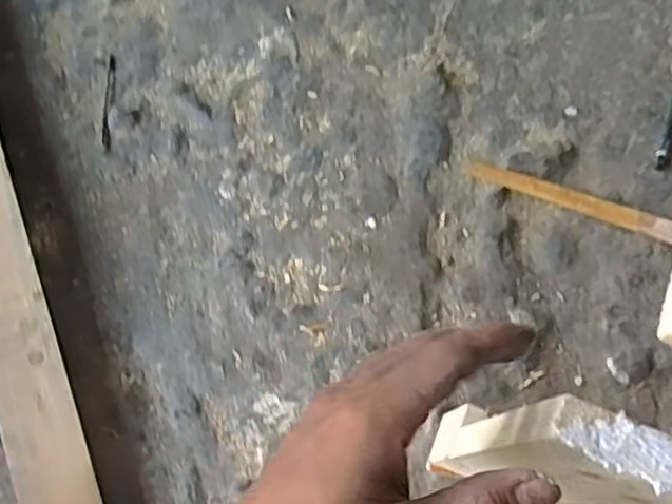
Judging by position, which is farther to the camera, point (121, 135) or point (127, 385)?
point (121, 135)

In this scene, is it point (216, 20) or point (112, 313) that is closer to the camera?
point (112, 313)

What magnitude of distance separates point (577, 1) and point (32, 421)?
1.822ft

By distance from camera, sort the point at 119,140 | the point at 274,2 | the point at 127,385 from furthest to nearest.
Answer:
the point at 274,2 > the point at 119,140 > the point at 127,385

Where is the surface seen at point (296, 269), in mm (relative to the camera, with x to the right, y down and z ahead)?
(-29, 13, 523)

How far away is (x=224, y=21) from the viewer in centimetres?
59.1

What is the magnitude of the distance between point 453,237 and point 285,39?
0.707 ft

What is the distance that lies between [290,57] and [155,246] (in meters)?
0.194

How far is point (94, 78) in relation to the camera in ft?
1.855

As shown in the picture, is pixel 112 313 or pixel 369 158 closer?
pixel 112 313

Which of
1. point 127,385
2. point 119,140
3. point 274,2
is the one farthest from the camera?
point 274,2

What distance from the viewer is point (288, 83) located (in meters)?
0.580

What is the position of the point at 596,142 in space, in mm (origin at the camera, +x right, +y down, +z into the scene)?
(207, -87, 591)

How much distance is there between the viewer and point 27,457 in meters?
0.431

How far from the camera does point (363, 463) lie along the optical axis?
254 mm

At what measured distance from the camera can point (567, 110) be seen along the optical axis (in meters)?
0.600

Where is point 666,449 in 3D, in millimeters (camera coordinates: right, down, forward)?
(129, 78, 287)

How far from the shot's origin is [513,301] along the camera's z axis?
0.533 metres

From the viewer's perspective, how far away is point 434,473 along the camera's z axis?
474mm

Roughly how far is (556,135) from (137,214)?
0.338 m

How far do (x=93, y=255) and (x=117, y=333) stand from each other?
66 mm

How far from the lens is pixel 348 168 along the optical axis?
558 millimetres

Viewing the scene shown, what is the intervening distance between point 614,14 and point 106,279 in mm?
482
